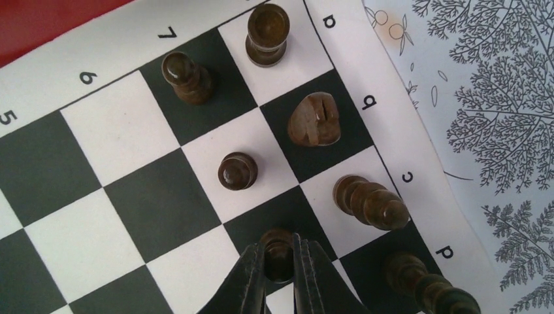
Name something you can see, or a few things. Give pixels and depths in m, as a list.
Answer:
- dark pawn (279, 256): 0.082 m

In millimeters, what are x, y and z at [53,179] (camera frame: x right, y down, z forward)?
(-94, 8, 116)

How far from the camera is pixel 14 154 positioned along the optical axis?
115 millimetres

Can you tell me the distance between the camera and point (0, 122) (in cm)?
11.5

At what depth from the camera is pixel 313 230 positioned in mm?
121

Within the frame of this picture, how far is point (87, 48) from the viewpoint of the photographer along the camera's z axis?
11.5cm

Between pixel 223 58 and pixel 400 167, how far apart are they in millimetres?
89

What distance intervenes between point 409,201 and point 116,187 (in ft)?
0.414

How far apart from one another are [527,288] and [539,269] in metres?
0.010

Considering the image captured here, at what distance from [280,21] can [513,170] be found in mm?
122

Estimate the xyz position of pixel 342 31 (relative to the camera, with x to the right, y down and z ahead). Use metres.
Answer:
(0.028, -0.055, 0.119)

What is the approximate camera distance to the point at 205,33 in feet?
0.383

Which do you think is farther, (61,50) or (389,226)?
(61,50)

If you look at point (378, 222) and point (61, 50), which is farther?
point (61, 50)

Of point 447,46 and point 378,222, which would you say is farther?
point 447,46

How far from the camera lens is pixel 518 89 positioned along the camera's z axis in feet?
0.409

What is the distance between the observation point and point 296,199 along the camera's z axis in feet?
0.395

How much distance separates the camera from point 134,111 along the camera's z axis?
0.117 metres
